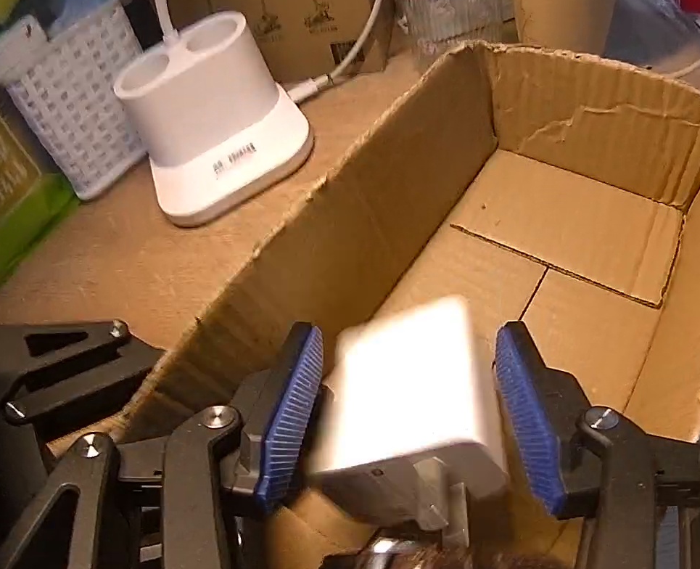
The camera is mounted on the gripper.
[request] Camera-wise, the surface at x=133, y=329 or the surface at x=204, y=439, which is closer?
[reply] The surface at x=204, y=439 is closest.
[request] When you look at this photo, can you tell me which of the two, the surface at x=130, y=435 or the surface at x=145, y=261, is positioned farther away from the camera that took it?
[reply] Probably the surface at x=145, y=261.
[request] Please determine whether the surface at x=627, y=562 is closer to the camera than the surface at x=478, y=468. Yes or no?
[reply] Yes
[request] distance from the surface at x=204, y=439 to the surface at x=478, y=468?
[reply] approx 0.060 m
